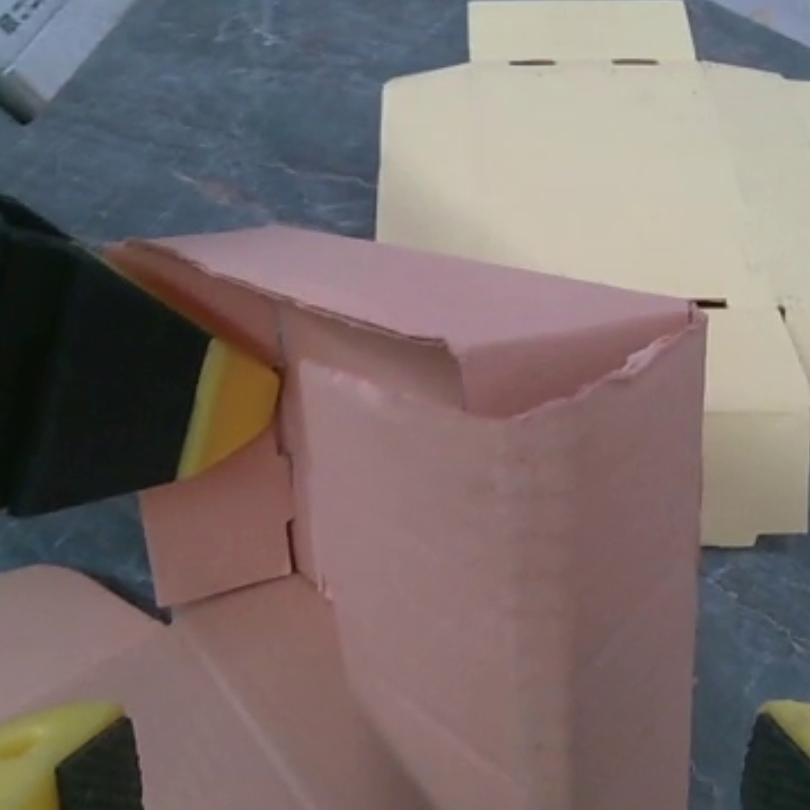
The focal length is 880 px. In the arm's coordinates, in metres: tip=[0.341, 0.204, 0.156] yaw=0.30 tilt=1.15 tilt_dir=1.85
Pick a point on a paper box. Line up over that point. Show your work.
Paper box: pixel (590, 154)
Going straight down, the gripper lands: below the picture
Error right in the picture: about 0.063 m
Error up in the picture: about 0.266 m
Picture right, in the arm's axes = (cos(yaw), sin(yaw)) = (cos(0.30), sin(0.30)) = (0.955, 0.296)
Picture up, in the arm's axes = (-sin(yaw), cos(yaw)) = (-0.296, 0.955)
Move = error right * picture right + error up * picture up = 0.063 * (0.955, 0.296) + 0.266 * (-0.296, 0.955) = (-0.019, 0.273) m
New position = tip + move = (0.341, 0.204) + (-0.019, 0.273) = (0.322, 0.477) m
Length of the move = sqrt((-0.019)^2 + 0.273^2) = 0.274 m
Lined up to begin with (within 0.02 m)? 0.274 >= 0.02, so no
